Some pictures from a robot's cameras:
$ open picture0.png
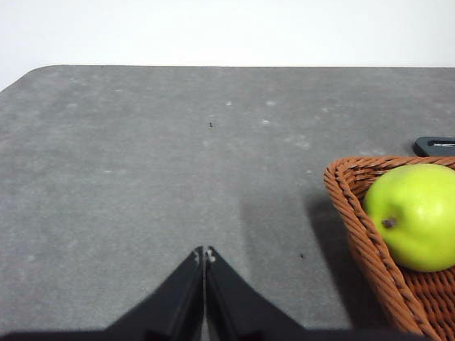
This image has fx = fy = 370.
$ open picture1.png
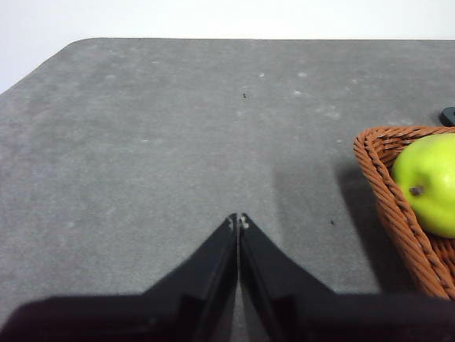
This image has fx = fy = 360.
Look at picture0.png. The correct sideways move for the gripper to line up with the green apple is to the right.
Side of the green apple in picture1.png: right.
